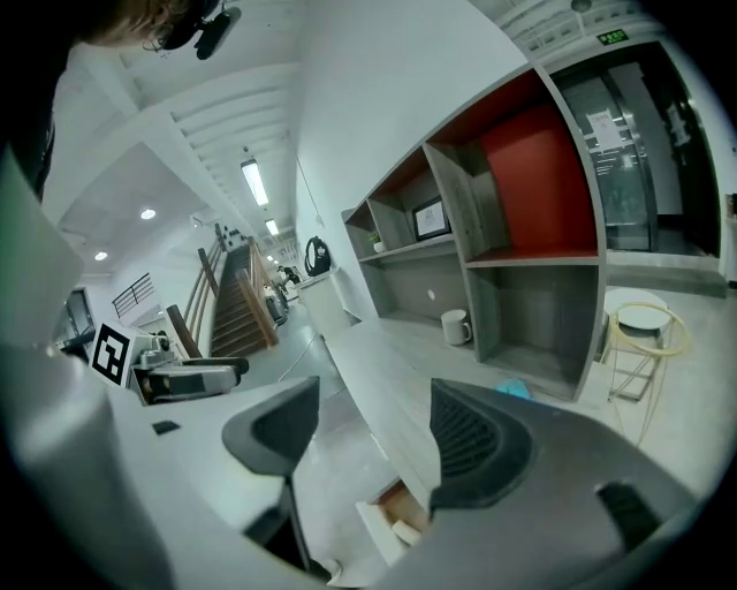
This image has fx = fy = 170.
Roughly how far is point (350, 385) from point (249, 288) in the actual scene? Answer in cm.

Roughly 266.8 centimetres.

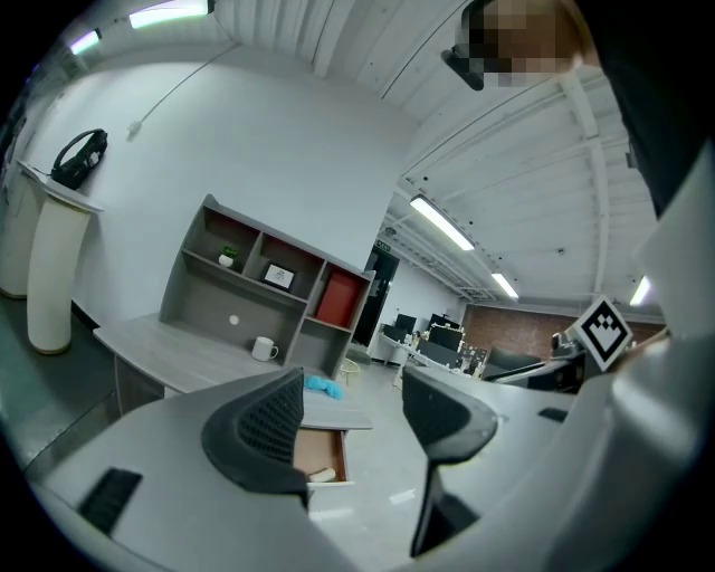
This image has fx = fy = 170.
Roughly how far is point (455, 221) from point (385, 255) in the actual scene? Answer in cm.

Roughly 211.2 centimetres.

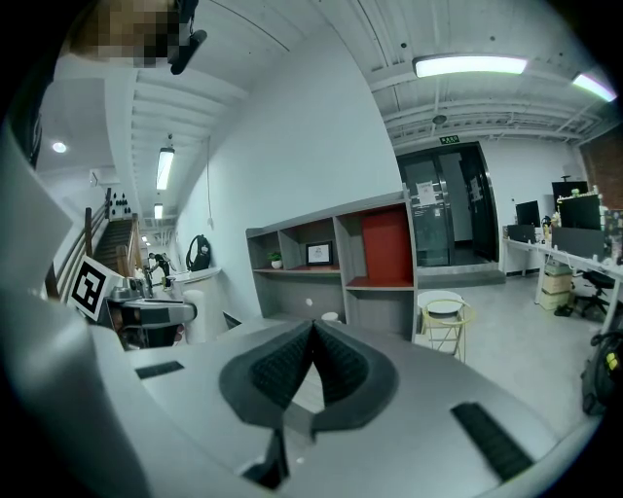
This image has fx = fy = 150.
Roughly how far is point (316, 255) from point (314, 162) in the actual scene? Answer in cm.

Roughly 49.0 centimetres.

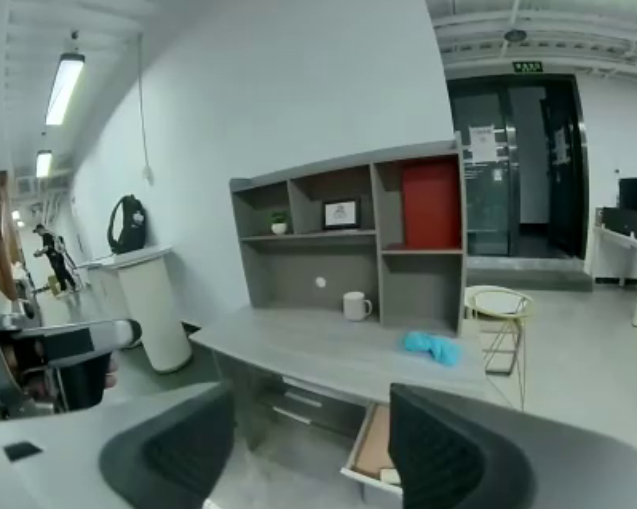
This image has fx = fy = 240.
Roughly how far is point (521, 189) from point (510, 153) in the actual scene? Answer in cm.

Roughly 53.1 centimetres.

